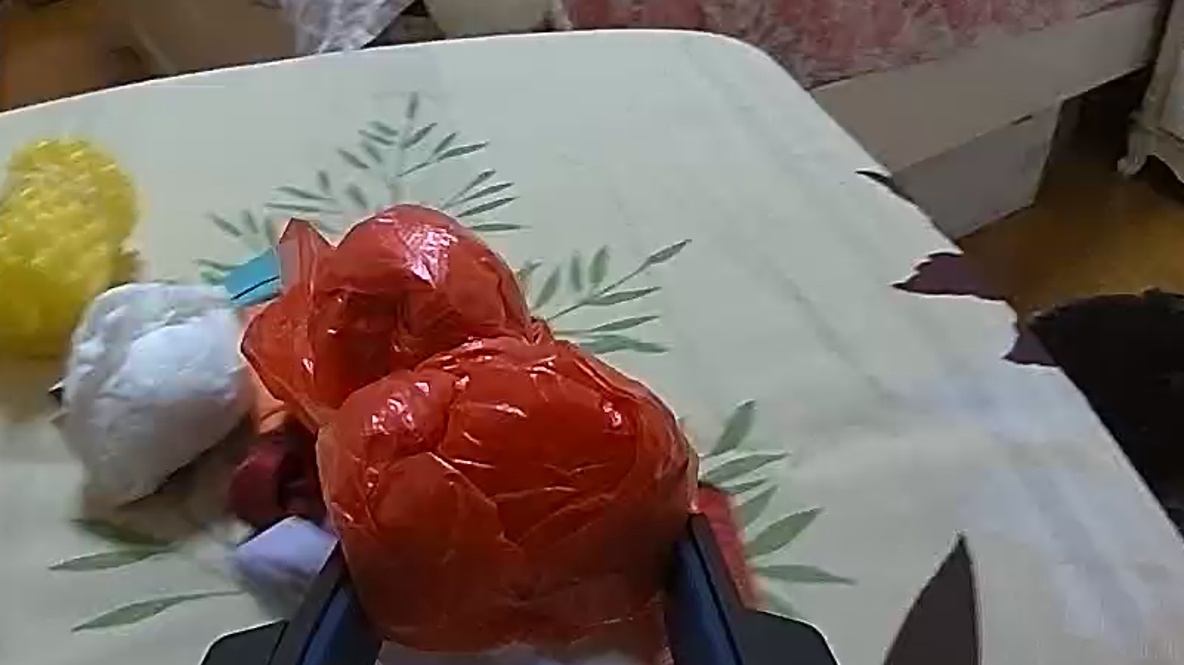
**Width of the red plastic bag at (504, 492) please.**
4.8 cm.

